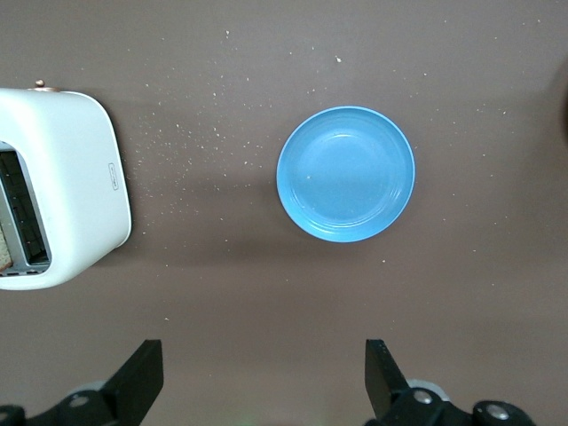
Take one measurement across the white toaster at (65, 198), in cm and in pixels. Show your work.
Actual size ~ 23.2 cm
Edge pixels: (65, 91), (65, 280)
Apparent size = 280 - 91 = 189 px
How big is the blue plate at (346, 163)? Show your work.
Actual size ~ 19.8 cm
Edge pixels: (277, 174), (414, 174)
Apparent size = 414 - 277 = 137 px
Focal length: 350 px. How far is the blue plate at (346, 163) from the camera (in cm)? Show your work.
Depth = focal length * actual size / apparent size = 350 * 19.8 / 137 = 50.6 cm
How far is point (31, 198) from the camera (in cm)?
36.3
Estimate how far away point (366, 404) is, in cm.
64.2
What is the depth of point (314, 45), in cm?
46.7
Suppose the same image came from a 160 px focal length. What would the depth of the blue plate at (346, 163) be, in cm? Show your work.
Depth = focal length * actual size / apparent size = 160 * 19.8 / 137 = 23.1 cm
